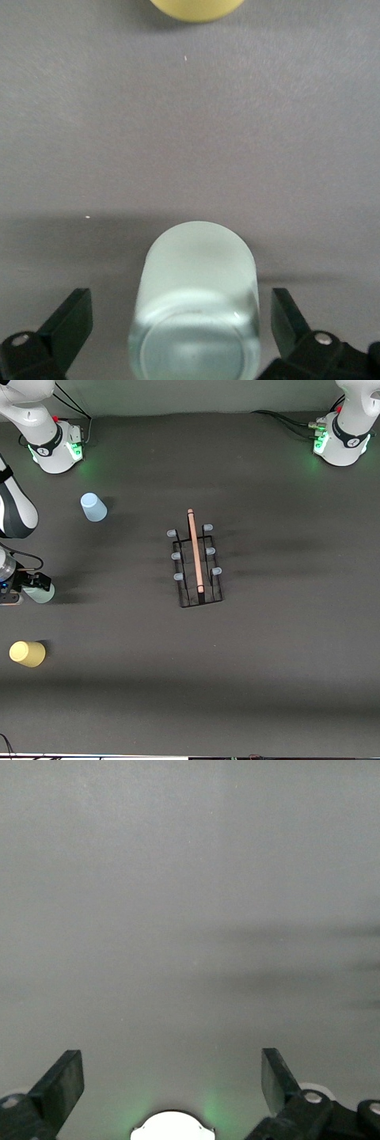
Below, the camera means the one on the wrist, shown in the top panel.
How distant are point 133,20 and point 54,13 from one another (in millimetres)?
50

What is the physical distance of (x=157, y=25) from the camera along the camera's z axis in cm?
19.0

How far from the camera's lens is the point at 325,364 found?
9.0 centimetres

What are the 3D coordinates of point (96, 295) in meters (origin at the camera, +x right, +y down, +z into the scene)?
(-0.065, 0.073, 0.213)

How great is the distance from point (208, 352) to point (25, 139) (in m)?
0.172

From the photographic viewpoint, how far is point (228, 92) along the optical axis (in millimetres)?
193

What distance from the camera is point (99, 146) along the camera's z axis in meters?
0.201

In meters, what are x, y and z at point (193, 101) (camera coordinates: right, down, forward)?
(0.002, -0.056, 0.195)

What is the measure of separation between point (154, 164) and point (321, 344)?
138mm

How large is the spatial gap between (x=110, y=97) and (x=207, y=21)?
0.252 feet

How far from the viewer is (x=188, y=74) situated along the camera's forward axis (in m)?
0.193

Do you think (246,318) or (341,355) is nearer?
(341,355)

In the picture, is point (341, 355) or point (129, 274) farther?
point (129, 274)

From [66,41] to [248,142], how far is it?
0.433ft

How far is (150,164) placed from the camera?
200mm

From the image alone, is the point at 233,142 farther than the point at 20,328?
No

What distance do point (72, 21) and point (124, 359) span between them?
0.230 m

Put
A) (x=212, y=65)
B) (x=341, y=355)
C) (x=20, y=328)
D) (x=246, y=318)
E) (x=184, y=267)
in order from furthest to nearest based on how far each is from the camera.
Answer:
(x=20, y=328) > (x=212, y=65) > (x=184, y=267) > (x=246, y=318) > (x=341, y=355)

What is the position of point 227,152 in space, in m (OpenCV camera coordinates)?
(0.024, -0.024, 0.198)

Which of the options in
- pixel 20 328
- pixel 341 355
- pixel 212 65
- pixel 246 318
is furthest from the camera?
pixel 20 328

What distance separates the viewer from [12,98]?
200 mm

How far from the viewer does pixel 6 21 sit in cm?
19.4

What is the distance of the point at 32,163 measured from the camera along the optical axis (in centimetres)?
20.4
